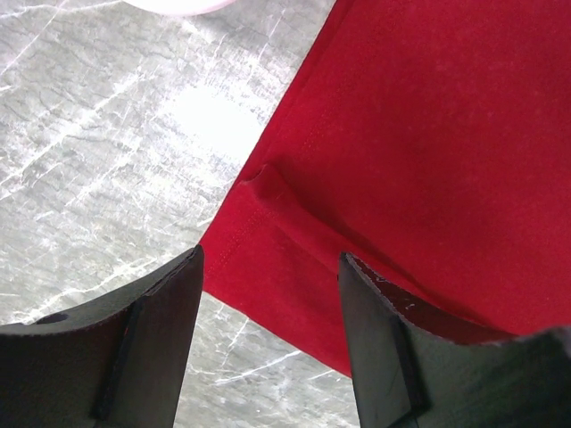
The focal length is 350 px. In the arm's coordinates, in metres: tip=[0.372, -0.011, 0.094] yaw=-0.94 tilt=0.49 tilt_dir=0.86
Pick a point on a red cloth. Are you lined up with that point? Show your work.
Red cloth: at (413, 149)
Going straight down, the gripper lands at: (287, 206)
Gap right in the image ≈ 0.069 m
Gap up in the image ≈ 0.032 m
Image right, in the arm's axes = (cos(yaw), sin(yaw)) = (cos(-0.94), sin(-0.94)) = (0.590, -0.808)
Image up, in the arm's axes = (-sin(yaw), cos(yaw)) = (0.808, 0.590)
Move = gap right × image right + gap up × image up = 0.069 × (0.590, -0.808) + 0.032 × (0.808, 0.590) = (0.067, -0.037) m
New position = tip + move = (0.372, -0.011) + (0.067, -0.037) = (0.439, -0.048) m
Length of the move = √(0.067² + (-0.037)²) = 0.077 m
Lined up (within 0.02 m)? 0.077 ≥ 0.02, so no
